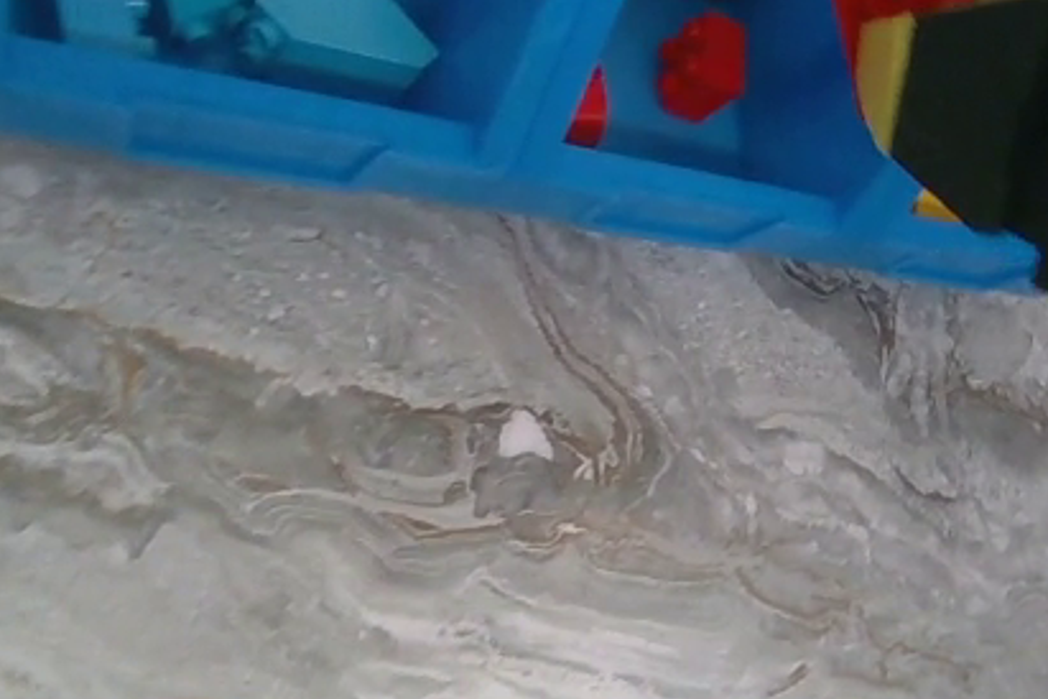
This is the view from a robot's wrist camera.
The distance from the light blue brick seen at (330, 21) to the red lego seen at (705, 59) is 0.153 m.
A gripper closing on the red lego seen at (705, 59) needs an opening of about 0.034 m.
